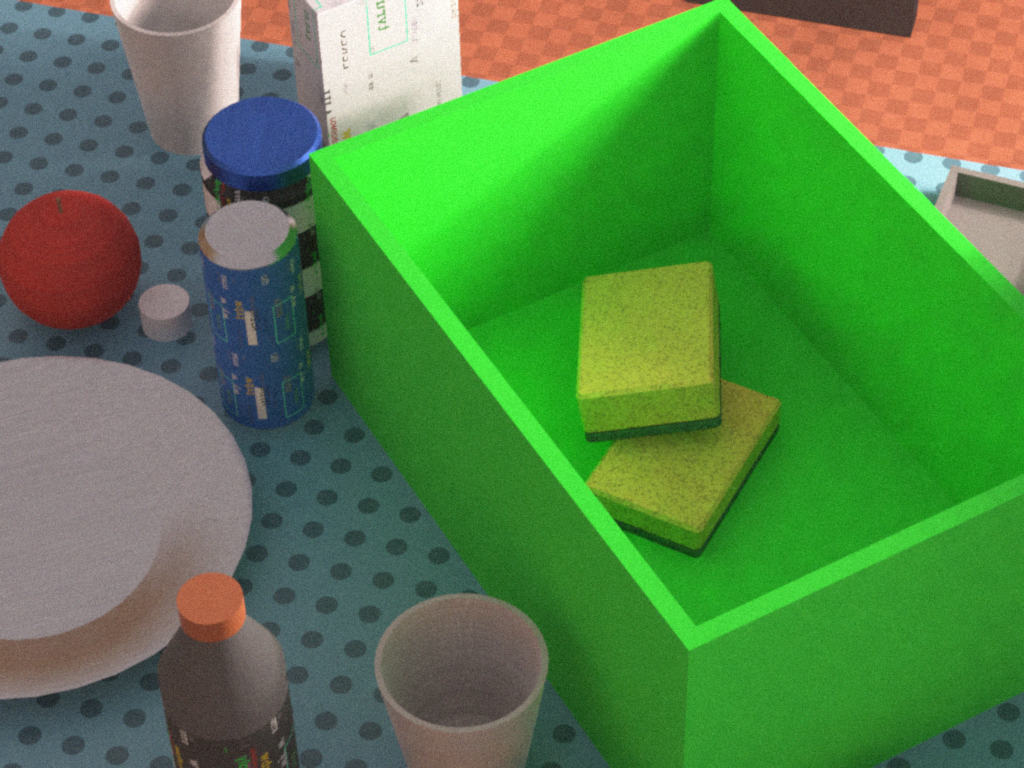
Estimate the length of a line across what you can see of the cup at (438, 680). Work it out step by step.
True size ≈ 8.0 cm
Opposite edges: (377, 680), (544, 680)
Size in the image = 544 - 377 = 167 px
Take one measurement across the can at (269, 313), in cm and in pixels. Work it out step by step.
True size ≈ 5.2 cm
Opposite edges: (210, 321), (305, 309)
Size in the image = √((305 - 210)² + (321 - 309)²) = 96 px
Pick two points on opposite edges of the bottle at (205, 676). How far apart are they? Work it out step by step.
True size ≈ 5.8 cm
Opposite edges: (159, 683), (285, 665)
Size in the image = √((285 - 159)² + (683 - 665)²) = 127 px
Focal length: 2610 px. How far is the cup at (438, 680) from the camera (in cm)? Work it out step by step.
Distance from the camera = focal length × true size / size in the image = 2610 × 8.0 / 167 = 125.0 cm
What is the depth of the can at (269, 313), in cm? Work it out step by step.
Distance from the camera = focal length × true size / size in the image = 2610 × 5.2 / 96 = 141.4 cm
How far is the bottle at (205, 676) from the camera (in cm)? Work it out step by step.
Distance from the camera = focal length × true size / size in the image = 2610 × 5.8 / 127 = 119.2 cm
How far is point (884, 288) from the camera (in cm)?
140.3
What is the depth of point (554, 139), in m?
1.454
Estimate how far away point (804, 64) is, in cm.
296.9
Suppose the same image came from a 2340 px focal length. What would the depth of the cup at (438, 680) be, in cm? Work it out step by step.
Distance from the camera = focal length × true size / size in the image = 2340 × 8.0 / 167 = 112.1 cm
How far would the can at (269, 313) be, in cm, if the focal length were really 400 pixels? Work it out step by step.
Distance from the camera = focal length × true size / size in the image = 400 × 5.2 / 96 = 21.7 cm
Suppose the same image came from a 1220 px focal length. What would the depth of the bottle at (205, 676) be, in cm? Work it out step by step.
Distance from the camera = focal length × true size / size in the image = 1220 × 5.8 / 127 = 55.7 cm
